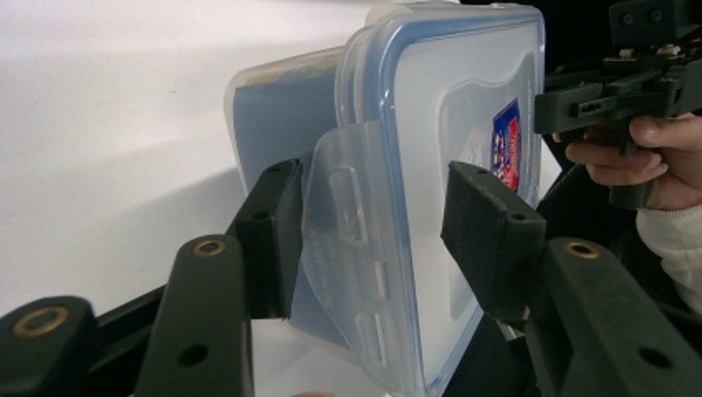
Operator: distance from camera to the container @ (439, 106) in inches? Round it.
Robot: 5 inches.
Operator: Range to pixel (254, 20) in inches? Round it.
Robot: 9 inches.
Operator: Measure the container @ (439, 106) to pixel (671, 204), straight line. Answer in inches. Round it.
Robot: 10 inches.
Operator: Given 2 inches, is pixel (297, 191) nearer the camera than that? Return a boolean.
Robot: False
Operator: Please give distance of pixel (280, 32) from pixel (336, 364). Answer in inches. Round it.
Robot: 8 inches.
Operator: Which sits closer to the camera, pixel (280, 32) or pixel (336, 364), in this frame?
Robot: Pixel (336, 364).
